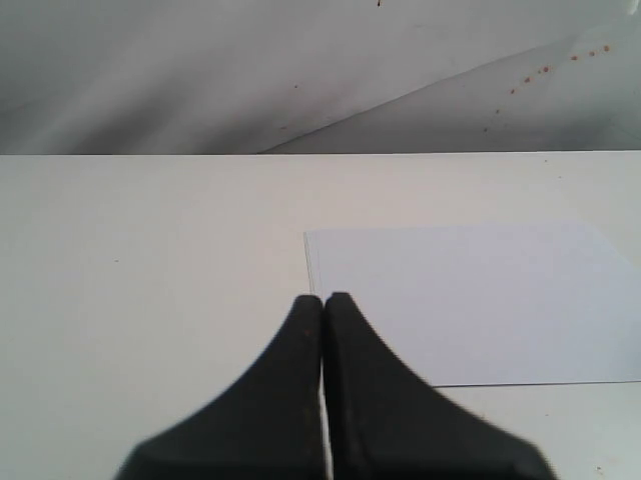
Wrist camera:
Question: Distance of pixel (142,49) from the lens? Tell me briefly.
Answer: 73.8 cm.

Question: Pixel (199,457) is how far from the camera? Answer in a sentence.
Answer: The depth is 5.3 cm.

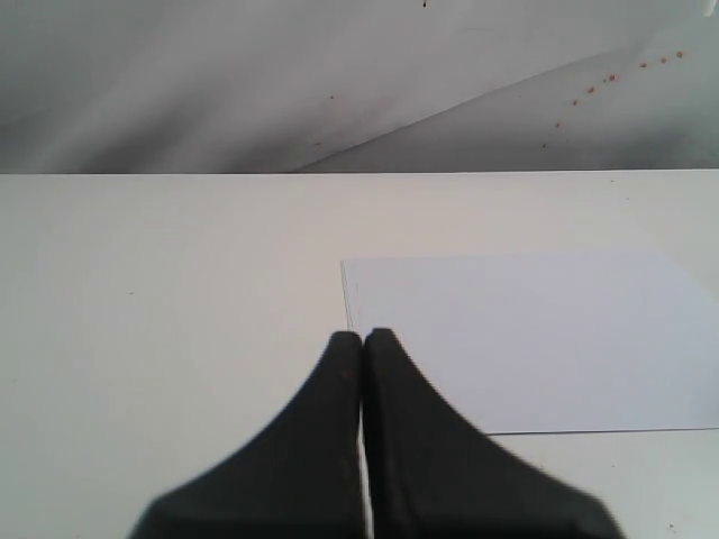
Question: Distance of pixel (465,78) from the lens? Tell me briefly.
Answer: 83.8 cm.

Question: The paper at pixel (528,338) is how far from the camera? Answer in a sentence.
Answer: The depth is 46.1 cm.

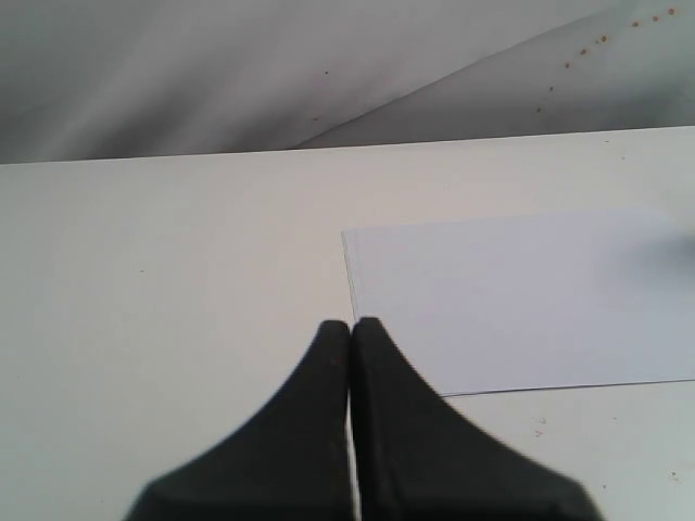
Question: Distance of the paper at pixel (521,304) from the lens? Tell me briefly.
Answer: 44.8 cm.

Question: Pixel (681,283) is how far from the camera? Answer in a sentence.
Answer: The depth is 46.4 cm.

